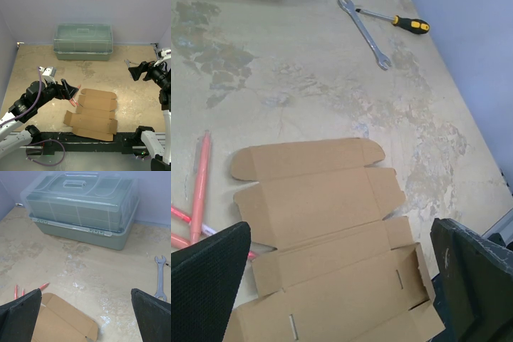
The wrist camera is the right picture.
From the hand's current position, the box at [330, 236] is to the left.
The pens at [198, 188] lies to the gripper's left.
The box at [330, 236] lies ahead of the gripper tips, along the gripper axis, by 14.1 cm.
